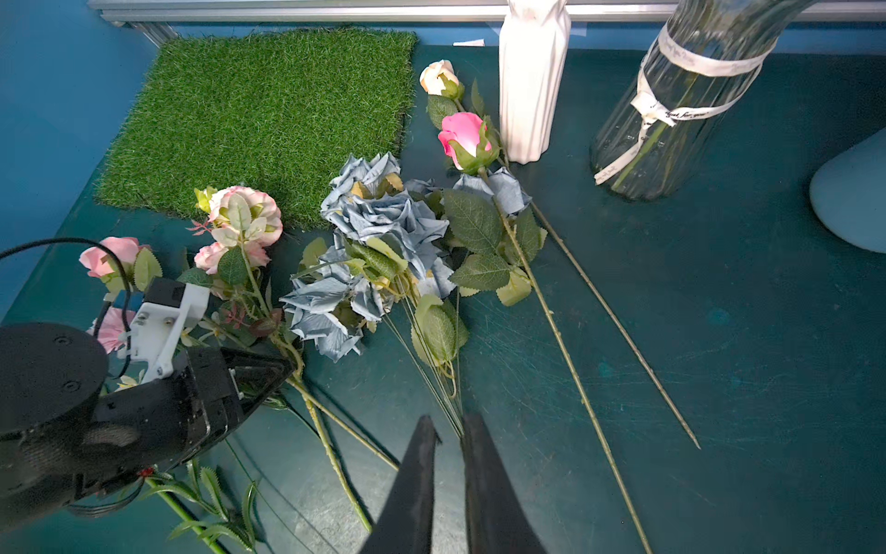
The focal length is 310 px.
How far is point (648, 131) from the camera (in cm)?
25.1
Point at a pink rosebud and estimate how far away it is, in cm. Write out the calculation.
Location: (463, 123)
Edge pixels: (438, 134), (478, 144)
Apparent size = √((478 − 438)² + (144 − 134)²) = 41 px
True size ≈ 4.3 cm
Distance = focal length × true size / apparent size = 310 × 4.3 / 41 = 32.5 cm
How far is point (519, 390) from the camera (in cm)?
30.5
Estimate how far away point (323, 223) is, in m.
0.395
